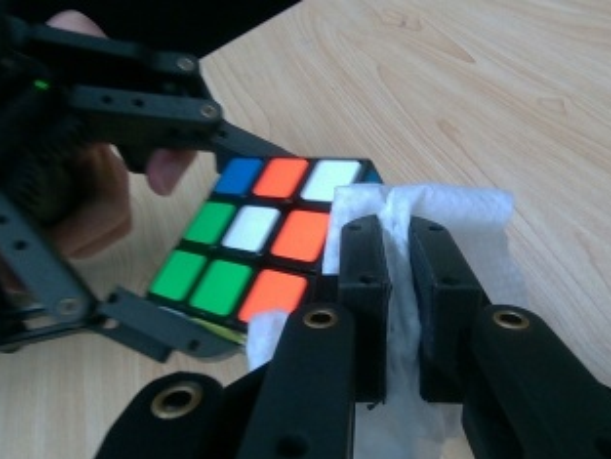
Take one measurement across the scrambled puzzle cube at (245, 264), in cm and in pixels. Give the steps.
Real size ≈ 5.7 cm
Edges: (207, 327), (310, 159)
Size in the image = √((310 - 207)² + (327 - 159)²) = 197 px
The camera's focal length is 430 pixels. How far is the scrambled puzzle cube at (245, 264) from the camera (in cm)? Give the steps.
Depth = focal length · real size / size in the image = 430 · 5.7 / 197 = 12.4 cm
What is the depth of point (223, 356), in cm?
12.2
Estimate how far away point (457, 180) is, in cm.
24.9
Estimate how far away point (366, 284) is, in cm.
7.6
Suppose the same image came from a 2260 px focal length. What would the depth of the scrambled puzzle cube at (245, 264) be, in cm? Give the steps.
Depth = focal length · real size / size in the image = 2260 · 5.7 / 197 = 65.4 cm
